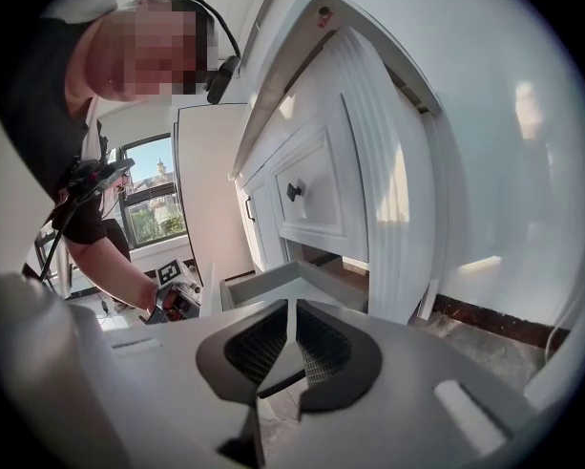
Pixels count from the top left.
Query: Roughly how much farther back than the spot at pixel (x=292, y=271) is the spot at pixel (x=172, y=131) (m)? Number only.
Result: 0.895
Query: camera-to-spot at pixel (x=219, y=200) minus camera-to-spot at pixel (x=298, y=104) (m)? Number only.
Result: 0.949
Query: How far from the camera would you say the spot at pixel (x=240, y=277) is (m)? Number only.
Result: 1.175
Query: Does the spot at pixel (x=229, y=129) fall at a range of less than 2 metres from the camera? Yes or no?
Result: Yes.
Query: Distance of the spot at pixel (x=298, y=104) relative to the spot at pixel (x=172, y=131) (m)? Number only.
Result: 2.137
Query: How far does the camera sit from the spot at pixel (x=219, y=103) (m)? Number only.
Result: 1.150
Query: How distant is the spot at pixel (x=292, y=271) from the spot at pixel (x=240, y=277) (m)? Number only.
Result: 0.984
